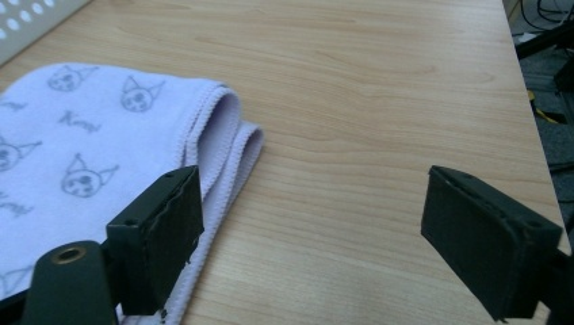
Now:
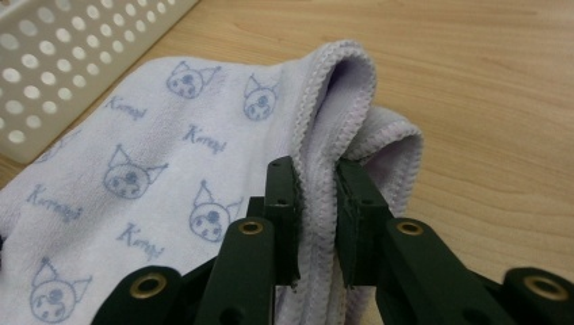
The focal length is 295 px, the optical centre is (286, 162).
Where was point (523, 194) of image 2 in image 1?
[331, 140]
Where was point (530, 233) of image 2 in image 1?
[331, 165]
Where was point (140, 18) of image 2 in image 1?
[11, 17]
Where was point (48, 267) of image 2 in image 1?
out of view
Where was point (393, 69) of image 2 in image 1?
[250, 61]
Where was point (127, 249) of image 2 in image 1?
out of view
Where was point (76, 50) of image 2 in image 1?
out of view
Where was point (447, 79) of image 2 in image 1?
[289, 66]
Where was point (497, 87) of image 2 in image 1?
[323, 71]
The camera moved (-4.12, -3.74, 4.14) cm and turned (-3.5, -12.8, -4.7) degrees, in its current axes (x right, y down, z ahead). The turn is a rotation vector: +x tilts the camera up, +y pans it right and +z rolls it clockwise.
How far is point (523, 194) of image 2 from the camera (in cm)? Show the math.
Match in image 1: (331, 140)
Lens distortion: small
Corrected for the turn = (331, 140) rotated by (3.5, 12.8, 4.7) degrees = (405, 127)
Disparity in x = 405 - 523 = -118 px
Pixels from centre = 405 - 286 = 119 px
Depth = (focal length * move right - pixels from centre * move ahead) / disparity = (295 * (-4.12) - 119 * 4.14) / (-118) = (-1215.4 - 492.66) / (-118) = -1708.06 / (-118) = 14.5 cm
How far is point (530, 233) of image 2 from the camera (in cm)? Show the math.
Match in image 1: (331, 165)
Lens distortion: small
Corrected for the turn = (331, 165) rotated by (3.5, 12.8, 4.7) degrees = (402, 153)
Disparity in x = 402 - 530 = -128 px
Pixels from centre = 402 - 286 = 116 px
Depth = (focal length * move right - pixels from centre * move ahead) / disparity = (295 * (-4.12) - 116 * 4.14) / (-128) = (-1215.4 - 480.24) / (-128) = -1695.64 / (-128) = 13.2 cm
